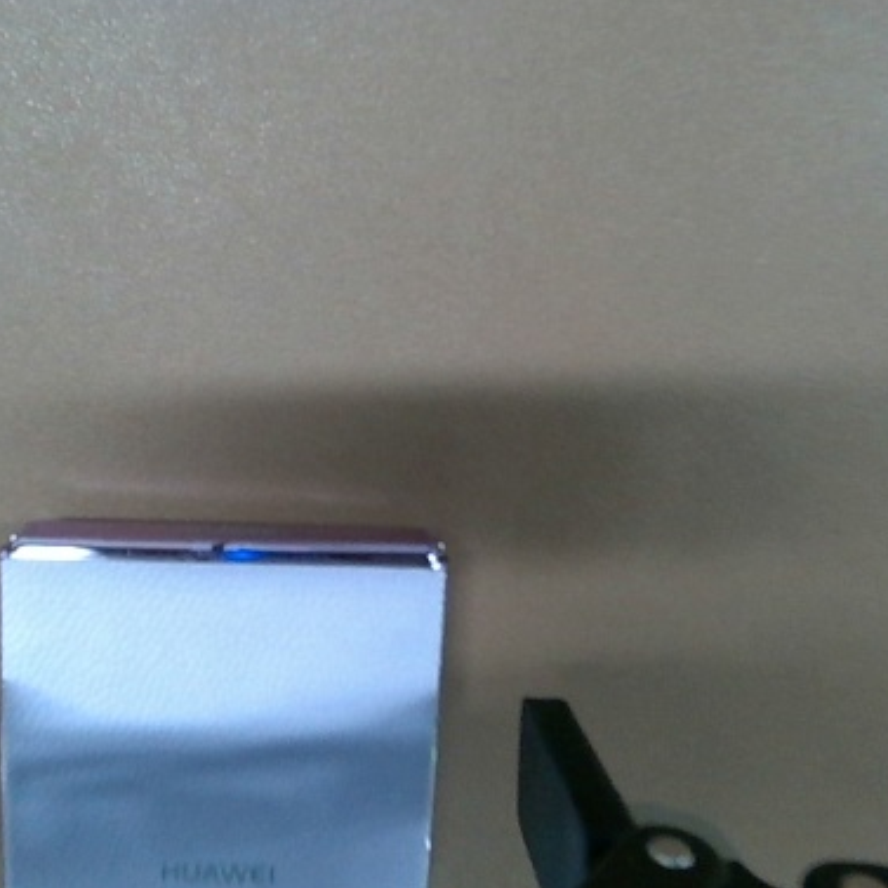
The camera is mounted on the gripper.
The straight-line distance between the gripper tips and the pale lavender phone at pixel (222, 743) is 1.2 cm.
